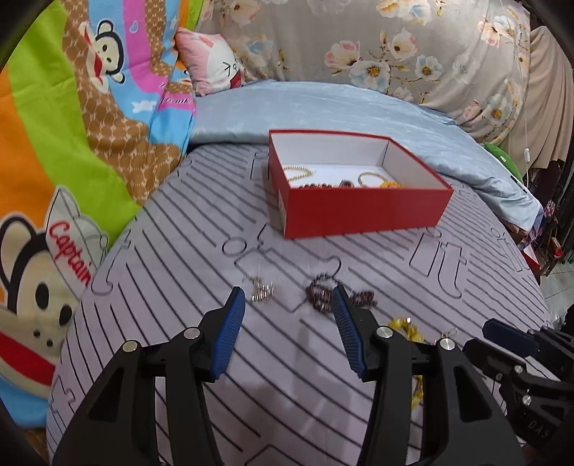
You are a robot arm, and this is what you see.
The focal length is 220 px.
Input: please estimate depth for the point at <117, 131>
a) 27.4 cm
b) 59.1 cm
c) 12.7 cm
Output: a) 27.4 cm
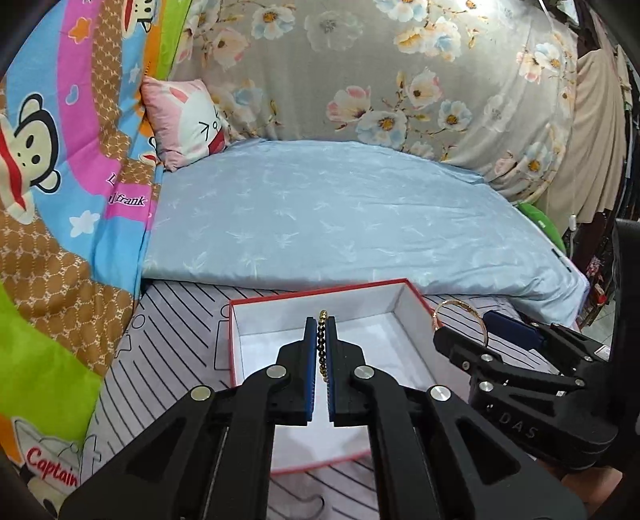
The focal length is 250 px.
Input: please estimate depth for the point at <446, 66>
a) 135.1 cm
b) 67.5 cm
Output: b) 67.5 cm
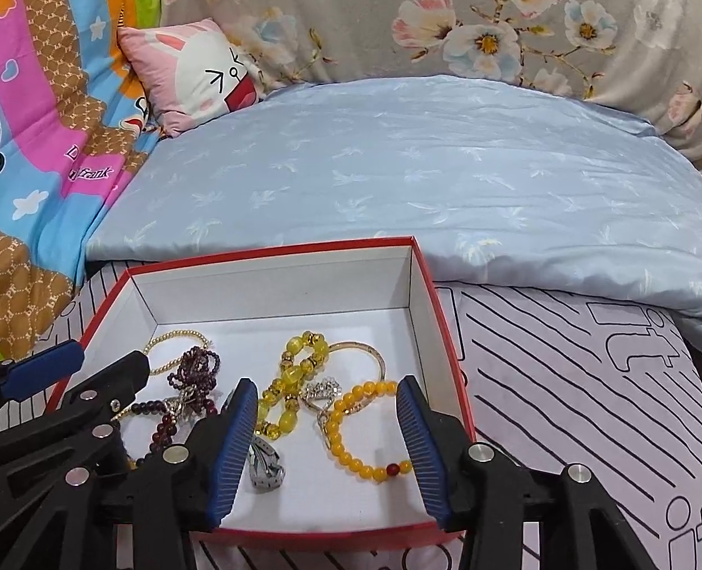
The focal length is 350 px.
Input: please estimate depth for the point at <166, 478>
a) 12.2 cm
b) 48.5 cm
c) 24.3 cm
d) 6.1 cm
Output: d) 6.1 cm
